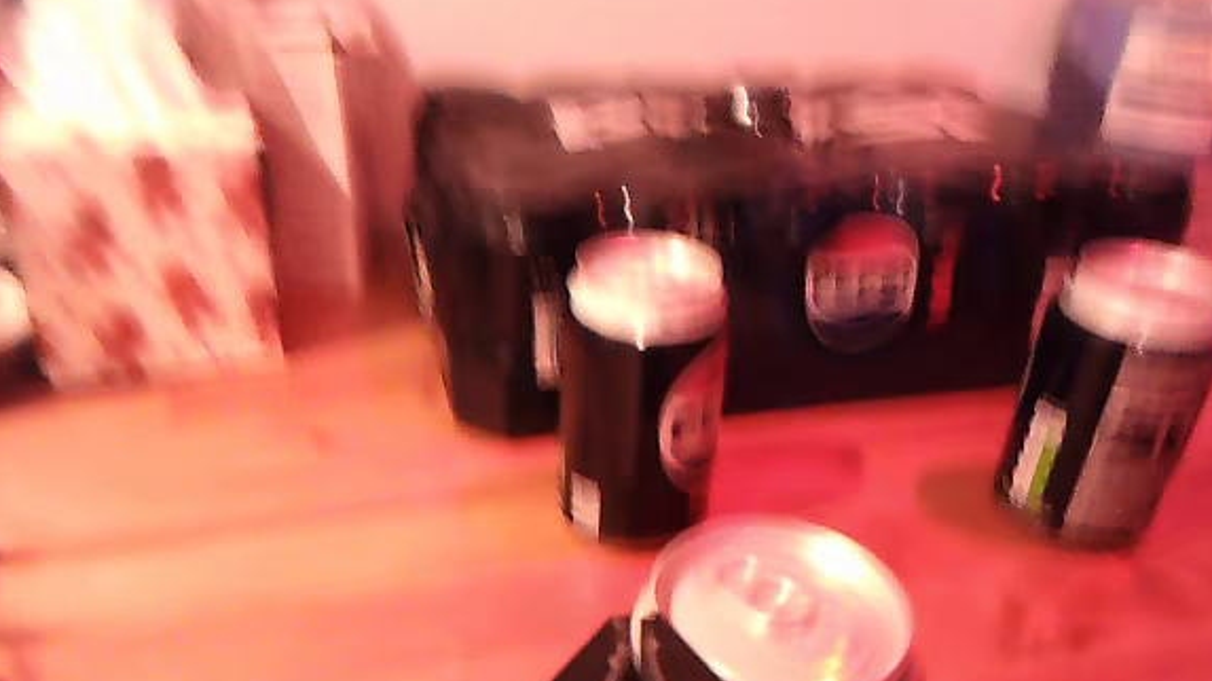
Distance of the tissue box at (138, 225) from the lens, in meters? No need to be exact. 0.46m
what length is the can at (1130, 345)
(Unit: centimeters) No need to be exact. 12cm
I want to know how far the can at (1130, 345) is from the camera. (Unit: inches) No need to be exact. 14in
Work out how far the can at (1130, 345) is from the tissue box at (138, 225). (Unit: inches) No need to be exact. 17in
